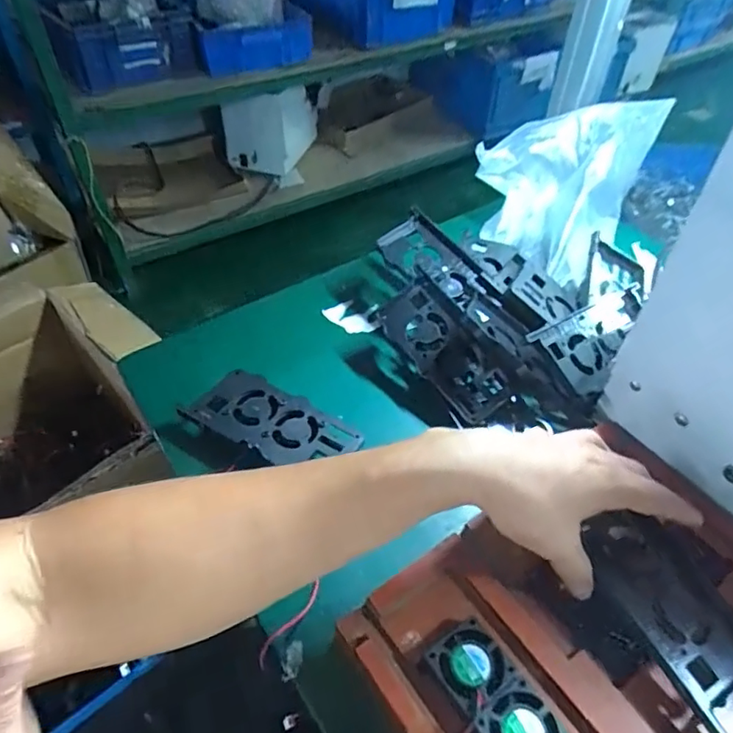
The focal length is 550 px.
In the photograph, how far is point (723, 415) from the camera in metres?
0.362

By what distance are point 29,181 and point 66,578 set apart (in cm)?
134.0

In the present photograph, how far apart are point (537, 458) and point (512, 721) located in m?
0.141

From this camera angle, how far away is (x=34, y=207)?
1.286 meters

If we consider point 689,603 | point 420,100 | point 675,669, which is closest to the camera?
point 675,669

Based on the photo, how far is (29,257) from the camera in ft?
4.050

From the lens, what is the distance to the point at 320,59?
5.438ft

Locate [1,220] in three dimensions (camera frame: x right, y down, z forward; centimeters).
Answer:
(-76.9, -30.7, 115.3)

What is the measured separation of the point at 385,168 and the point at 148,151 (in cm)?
84.3

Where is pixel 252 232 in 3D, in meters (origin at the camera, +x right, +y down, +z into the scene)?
(-0.395, -0.460, 1.889)

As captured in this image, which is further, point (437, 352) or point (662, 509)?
point (437, 352)

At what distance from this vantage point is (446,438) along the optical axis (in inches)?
11.93

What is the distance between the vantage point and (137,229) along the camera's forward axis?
1708 millimetres

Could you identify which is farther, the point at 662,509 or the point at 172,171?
the point at 172,171

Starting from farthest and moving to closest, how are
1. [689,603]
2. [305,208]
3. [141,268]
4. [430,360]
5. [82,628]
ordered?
[305,208] > [141,268] > [430,360] > [689,603] > [82,628]

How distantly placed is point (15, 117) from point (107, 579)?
1.624 metres

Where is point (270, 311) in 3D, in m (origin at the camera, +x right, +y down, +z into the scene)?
(-0.099, -0.057, 0.568)

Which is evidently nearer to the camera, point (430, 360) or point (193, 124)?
point (430, 360)

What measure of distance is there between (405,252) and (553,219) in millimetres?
181

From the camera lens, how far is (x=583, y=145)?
0.584 meters

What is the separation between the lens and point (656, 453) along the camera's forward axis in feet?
1.362

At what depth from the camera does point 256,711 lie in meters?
0.486

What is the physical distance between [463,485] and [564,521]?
2.50 inches
